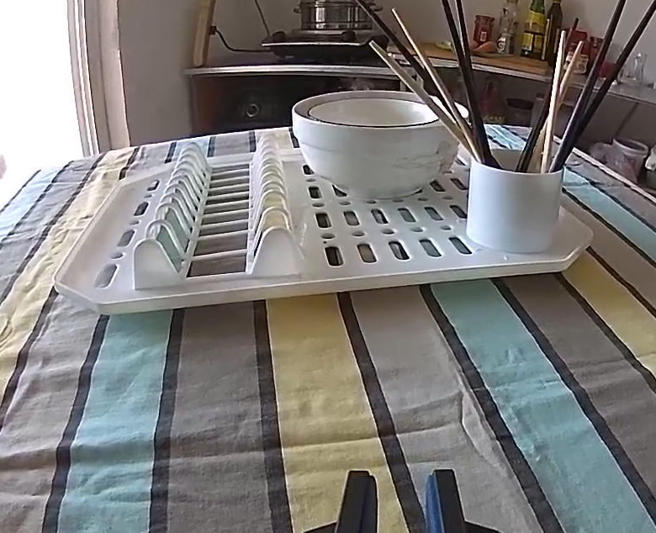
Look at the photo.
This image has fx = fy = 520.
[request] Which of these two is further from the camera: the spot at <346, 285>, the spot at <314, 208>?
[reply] spot at <314, 208>
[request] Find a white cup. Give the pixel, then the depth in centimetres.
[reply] <514, 210>, 33.5 cm
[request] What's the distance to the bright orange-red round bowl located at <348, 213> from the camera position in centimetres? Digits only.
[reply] bright orange-red round bowl not found
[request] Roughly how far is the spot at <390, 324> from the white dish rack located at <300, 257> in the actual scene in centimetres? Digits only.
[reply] 7.4
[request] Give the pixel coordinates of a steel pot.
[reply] <337, 4>
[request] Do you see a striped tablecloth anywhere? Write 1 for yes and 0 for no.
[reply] 1
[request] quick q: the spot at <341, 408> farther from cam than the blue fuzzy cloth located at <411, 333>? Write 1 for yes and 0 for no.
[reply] blue fuzzy cloth not visible
